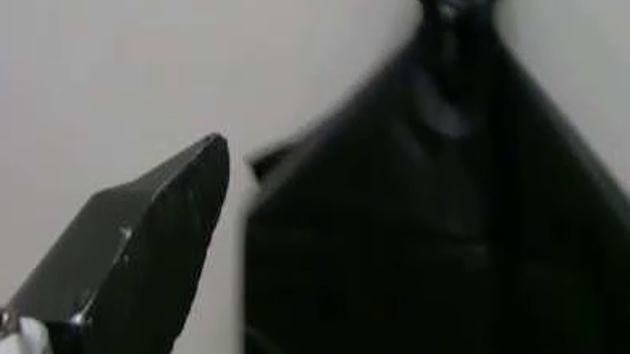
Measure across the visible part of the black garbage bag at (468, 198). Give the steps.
Physical span ≈ 26.8 cm
Opposite edges: (257, 198), (625, 198)
Span in pixels = 625 − 257 = 368 px
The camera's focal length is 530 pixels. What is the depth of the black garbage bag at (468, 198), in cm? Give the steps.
Distance from the camera = focal length × physical span / span in pixels = 530 × 26.8 / 368 = 38.6 cm
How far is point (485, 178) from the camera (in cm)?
37.7
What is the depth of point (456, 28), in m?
0.369
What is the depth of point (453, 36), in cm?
37.4
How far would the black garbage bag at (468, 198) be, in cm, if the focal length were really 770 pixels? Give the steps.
Distance from the camera = focal length × physical span / span in pixels = 770 × 26.8 / 368 = 56.1 cm
